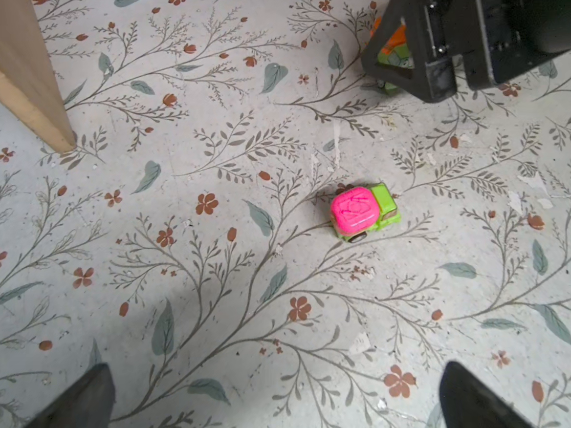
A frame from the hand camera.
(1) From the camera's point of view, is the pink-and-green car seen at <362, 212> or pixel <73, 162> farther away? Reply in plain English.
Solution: Pixel <73, 162>.
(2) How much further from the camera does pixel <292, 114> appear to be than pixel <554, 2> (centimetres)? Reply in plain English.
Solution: Pixel <292, 114> is farther by 11.9 cm.
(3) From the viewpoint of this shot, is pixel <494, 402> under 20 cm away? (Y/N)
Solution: Y.
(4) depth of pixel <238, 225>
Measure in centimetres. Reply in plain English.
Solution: Somewhere near 23.9 cm.
